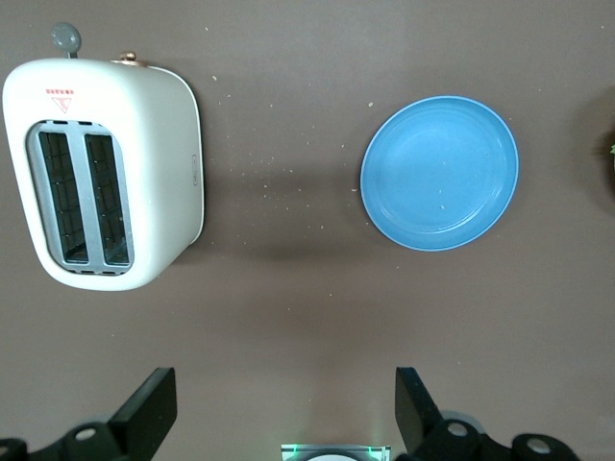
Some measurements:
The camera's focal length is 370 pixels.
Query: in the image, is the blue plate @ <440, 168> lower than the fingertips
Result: No
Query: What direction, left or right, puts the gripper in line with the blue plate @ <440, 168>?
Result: Right
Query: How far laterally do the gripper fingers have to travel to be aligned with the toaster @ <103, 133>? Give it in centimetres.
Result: 17.4 cm left
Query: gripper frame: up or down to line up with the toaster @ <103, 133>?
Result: Up
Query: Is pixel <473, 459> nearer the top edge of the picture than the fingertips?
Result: No
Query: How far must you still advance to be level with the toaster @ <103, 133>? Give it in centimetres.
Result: Around 17.7 cm
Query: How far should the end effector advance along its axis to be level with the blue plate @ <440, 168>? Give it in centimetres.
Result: Around 33.3 cm
